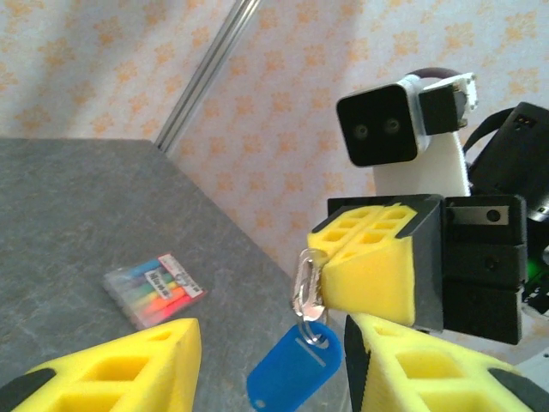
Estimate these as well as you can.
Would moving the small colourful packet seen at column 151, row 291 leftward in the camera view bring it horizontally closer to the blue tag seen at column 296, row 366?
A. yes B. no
B
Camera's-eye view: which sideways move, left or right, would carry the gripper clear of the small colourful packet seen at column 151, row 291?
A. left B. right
B
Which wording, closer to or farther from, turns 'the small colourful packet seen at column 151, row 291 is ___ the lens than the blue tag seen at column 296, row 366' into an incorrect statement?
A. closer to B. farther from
A
